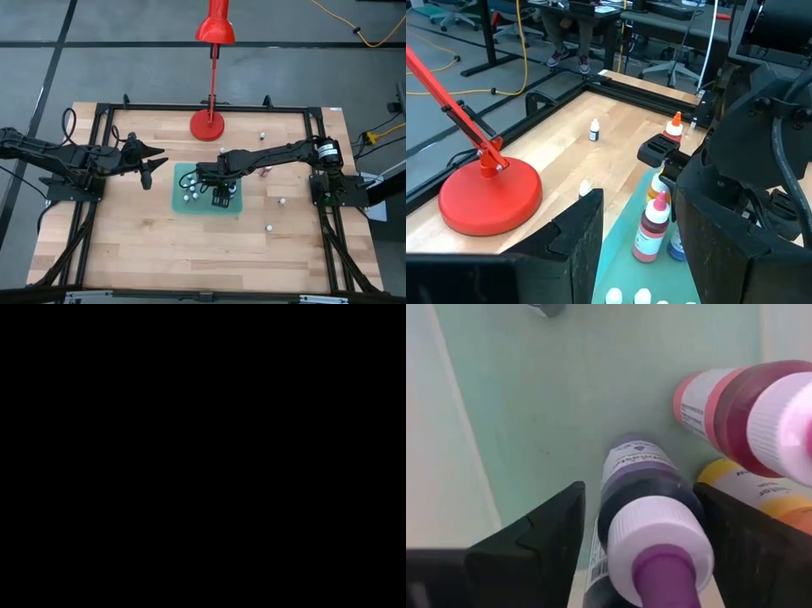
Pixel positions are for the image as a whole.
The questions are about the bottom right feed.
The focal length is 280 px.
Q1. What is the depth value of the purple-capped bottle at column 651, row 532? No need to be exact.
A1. 3 inches

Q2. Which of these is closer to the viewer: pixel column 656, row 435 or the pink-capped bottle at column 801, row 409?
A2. the pink-capped bottle at column 801, row 409

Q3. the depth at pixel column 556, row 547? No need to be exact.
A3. 3 inches

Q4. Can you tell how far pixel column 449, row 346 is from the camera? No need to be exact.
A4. 6 inches

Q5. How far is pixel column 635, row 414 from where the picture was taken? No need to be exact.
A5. 6 inches

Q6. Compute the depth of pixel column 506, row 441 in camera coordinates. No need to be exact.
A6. 6 inches

